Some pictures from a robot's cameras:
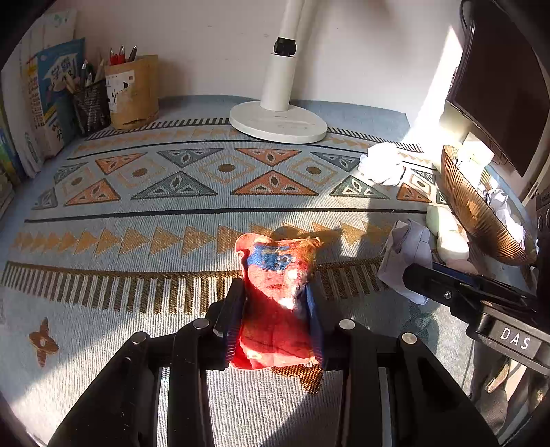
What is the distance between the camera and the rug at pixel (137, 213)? 15.9 cm
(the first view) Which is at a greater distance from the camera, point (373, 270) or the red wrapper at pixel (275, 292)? point (373, 270)
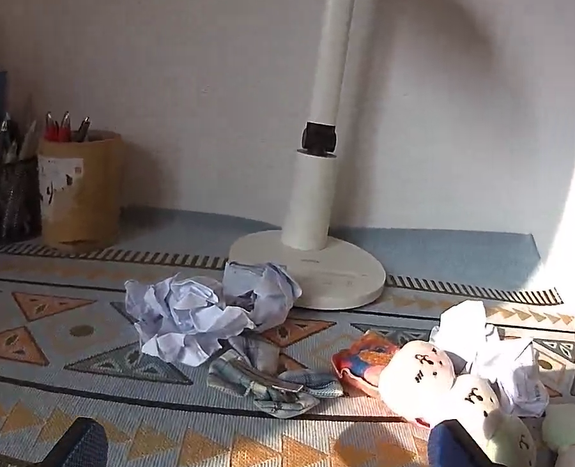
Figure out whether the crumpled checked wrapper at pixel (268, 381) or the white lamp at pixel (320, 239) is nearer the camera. the crumpled checked wrapper
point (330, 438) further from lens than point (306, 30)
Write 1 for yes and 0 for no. 0
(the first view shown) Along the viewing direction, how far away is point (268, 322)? 10.1 cm
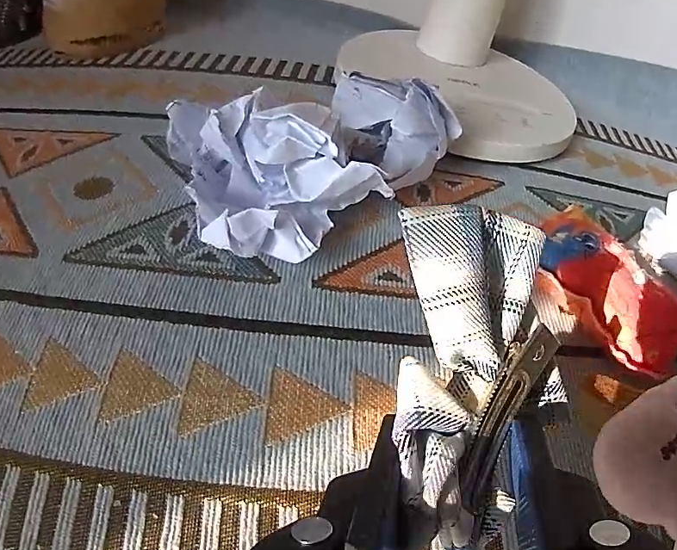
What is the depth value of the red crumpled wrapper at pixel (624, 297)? 18.1 cm
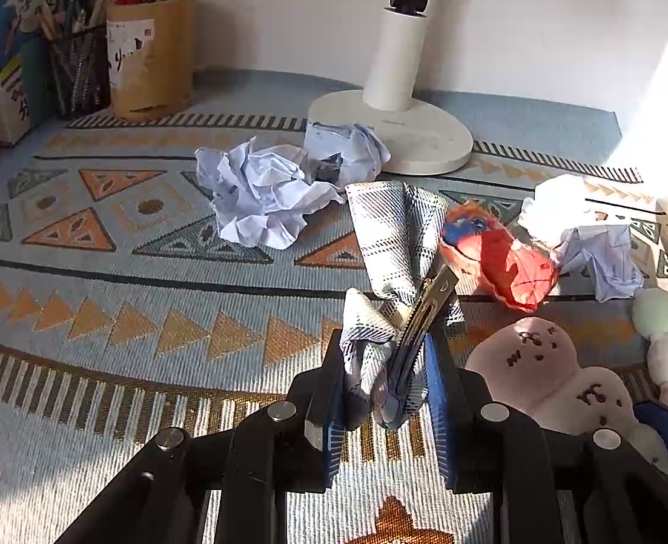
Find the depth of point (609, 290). 20.2 cm
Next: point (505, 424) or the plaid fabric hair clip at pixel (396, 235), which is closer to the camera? point (505, 424)
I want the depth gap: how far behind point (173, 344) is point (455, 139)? 14.6 cm
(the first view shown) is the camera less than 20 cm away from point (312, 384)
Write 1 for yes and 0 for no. 1
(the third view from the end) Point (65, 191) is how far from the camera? 34.7 cm
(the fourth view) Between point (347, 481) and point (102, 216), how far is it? 21.8 cm
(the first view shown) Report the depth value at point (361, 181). 24.1 cm
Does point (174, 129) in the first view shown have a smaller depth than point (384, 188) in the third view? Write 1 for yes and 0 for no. 0
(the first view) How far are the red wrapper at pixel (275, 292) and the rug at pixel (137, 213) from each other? 13.9 cm
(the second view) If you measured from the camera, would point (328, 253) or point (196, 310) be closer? point (196, 310)
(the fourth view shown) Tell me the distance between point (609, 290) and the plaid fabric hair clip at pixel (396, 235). 18.9 cm
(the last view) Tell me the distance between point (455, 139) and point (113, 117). 34.9 cm
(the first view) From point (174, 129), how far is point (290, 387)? 33.3 cm
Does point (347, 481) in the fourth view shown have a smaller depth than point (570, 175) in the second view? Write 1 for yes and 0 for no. 1
